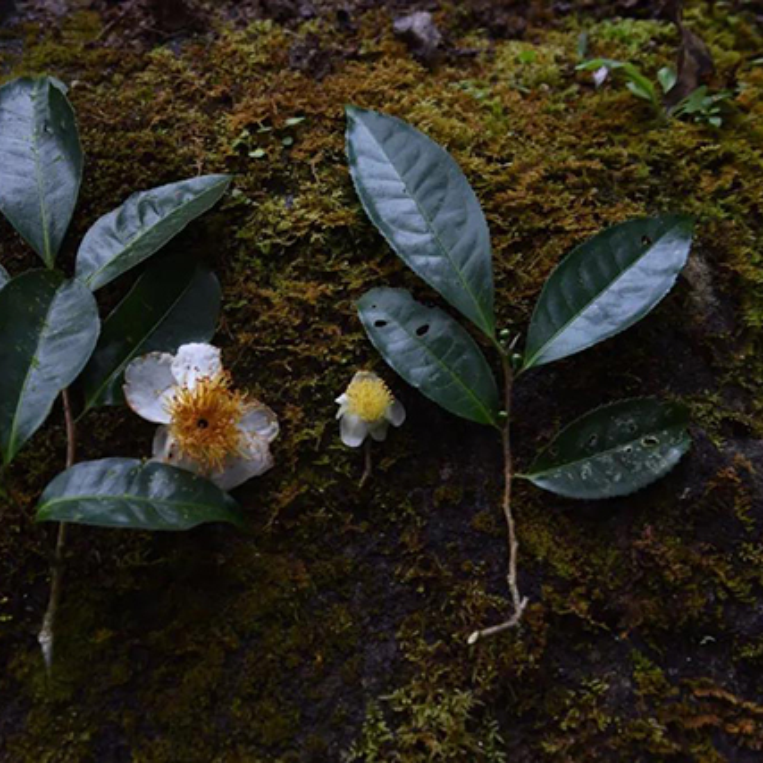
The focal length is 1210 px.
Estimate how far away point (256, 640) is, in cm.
30.4
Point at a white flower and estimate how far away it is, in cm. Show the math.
Pixel: (201, 415)
Edge pixels: (136, 358), (263, 472)
Span in pixels = sqrt((263 - 136)^2 + (472 - 358)^2) = 171 px
Real span: about 4.4 cm
Distance = focal length * real span / span in pixels = 1210 * 4.4 / 171 = 31.1 cm
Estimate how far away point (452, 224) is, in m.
0.340
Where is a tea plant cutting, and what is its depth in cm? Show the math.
Pixel: (34, 329)
Edge pixels: (45, 656), (61, 83)
Span in pixels = sqrt((61 - 45)^2 + (656 - 83)^2) = 573 px
Real span: about 15.3 cm
Distance = focal length * real span / span in pixels = 1210 * 15.3 / 573 = 32.3 cm
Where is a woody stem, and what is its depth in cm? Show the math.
Pixel: (506, 503)
Edge pixels: (506, 349), (510, 628)
Span in pixels = sqrt((510 - 506)^2 + (628 - 349)^2) = 279 px
Real span: about 6.9 cm
Distance = focal length * real span / span in pixels = 1210 * 6.9 / 279 = 29.9 cm
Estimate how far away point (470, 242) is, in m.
0.338
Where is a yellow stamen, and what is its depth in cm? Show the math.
Pixel: (208, 420)
Edge pixels: (206, 470), (209, 377)
Span in pixels = sqrt((209 - 206)^2 + (470 - 377)^2) = 93 px
Real span: about 2.4 cm
Distance = focal length * real span / span in pixels = 1210 * 2.4 / 93 = 31.2 cm
